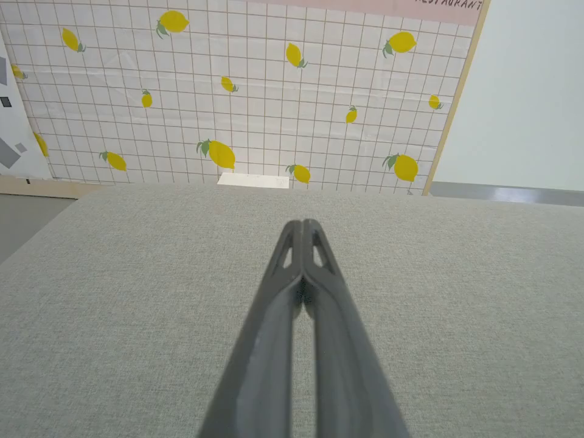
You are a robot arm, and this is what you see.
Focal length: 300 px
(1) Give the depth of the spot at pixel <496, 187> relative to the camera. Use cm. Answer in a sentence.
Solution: Seen from the camera, the spot at pixel <496, 187> lies at a depth of 118.1 cm.
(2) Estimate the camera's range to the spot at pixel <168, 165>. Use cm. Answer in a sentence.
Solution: The distance from the camera to the spot at pixel <168, 165> is 94.6 cm.
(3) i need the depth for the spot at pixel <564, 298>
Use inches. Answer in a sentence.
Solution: The spot at pixel <564, 298> is at a depth of 11.1 in.
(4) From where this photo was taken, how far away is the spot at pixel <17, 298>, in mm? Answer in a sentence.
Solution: The spot at pixel <17, 298> appears at a camera distance of 256 mm.
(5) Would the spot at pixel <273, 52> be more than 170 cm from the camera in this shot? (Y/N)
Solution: N
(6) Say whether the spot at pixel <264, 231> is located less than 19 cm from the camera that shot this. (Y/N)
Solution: N
